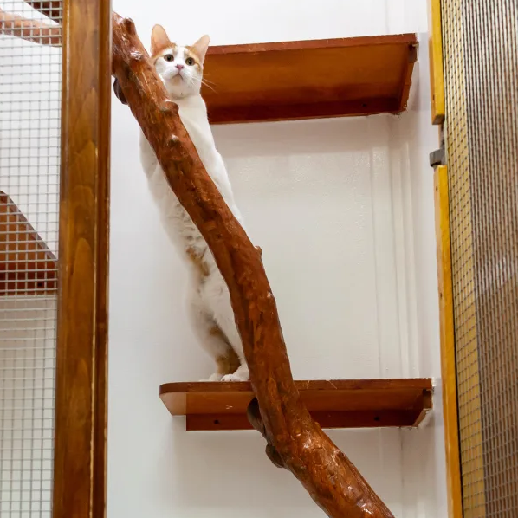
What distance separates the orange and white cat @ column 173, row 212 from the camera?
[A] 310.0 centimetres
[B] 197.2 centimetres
[B] 197.2 centimetres
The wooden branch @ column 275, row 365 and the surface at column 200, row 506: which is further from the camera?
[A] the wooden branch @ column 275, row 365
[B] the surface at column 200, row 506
[B] the surface at column 200, row 506
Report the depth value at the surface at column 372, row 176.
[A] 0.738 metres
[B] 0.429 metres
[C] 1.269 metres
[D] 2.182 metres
[D] 2.182 metres
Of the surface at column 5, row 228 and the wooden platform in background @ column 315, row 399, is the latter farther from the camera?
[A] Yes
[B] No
[A] Yes
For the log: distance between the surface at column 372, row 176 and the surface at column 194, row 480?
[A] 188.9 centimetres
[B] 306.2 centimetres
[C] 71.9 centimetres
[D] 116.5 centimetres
[C] 71.9 centimetres
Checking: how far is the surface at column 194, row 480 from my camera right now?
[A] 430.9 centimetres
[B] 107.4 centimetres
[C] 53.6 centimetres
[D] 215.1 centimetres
[D] 215.1 centimetres
